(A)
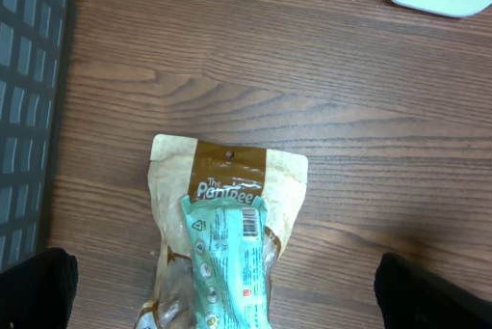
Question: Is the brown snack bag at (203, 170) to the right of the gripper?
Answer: No

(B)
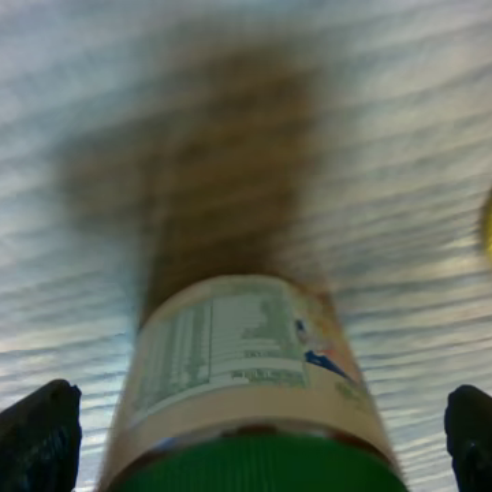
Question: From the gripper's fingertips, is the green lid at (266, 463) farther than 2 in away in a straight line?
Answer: No

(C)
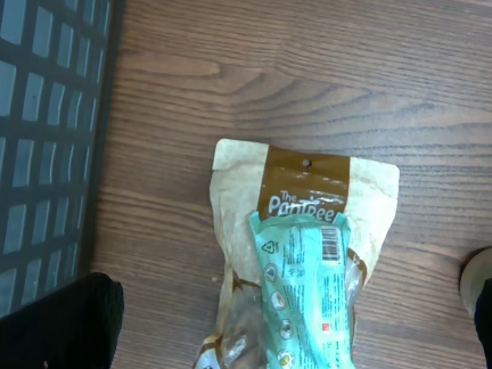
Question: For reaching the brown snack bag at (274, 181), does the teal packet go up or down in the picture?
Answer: Up

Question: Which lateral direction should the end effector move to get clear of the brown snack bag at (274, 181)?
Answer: Right

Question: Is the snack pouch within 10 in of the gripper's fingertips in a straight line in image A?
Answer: Yes

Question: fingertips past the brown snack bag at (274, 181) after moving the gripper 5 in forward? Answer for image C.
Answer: No

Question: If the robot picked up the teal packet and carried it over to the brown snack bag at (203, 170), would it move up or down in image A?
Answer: Up

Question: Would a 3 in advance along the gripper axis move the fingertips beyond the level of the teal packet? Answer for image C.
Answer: No

